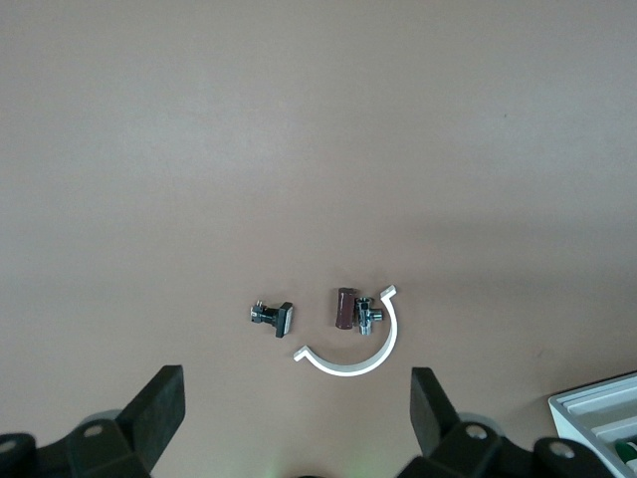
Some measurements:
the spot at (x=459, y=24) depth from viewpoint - 54.6 centimeters
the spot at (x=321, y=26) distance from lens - 55.3 centimeters
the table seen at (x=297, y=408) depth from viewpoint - 66.4 centimeters
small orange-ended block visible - NO
